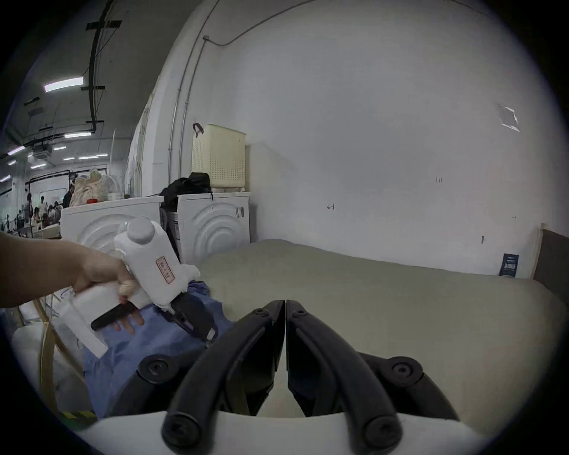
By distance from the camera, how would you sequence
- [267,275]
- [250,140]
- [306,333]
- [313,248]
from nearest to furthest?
[306,333], [267,275], [313,248], [250,140]

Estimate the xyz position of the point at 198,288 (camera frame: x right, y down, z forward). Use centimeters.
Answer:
(-28.8, 20.3, 49.5)

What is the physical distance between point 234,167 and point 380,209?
103.2 cm

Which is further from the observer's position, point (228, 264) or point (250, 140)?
point (250, 140)

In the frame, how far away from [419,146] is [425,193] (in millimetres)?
255

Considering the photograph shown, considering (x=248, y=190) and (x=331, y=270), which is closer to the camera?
(x=331, y=270)

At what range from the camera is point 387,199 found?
798mm

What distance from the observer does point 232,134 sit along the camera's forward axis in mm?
1097

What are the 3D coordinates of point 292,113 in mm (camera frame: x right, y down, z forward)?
(59, -817, 1023)

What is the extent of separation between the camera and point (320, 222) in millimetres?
1059

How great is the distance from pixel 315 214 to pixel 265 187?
0.458 m

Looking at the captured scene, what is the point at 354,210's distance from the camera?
919 mm

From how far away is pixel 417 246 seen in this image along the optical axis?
2.391 feet

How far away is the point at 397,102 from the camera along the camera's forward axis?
63.5 cm

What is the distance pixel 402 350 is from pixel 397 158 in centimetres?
87.6

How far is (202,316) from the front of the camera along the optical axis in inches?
9.10

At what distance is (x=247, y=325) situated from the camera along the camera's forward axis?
72 millimetres

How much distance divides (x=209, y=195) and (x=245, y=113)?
91.1cm

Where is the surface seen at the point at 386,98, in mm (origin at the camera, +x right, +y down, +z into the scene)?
(590, -750, 662)

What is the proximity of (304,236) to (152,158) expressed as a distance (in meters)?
1.612

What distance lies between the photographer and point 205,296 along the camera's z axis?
1.451 feet

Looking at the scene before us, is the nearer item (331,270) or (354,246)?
(331,270)

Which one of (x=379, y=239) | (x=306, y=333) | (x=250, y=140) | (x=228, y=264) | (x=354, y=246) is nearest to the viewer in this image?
(x=306, y=333)
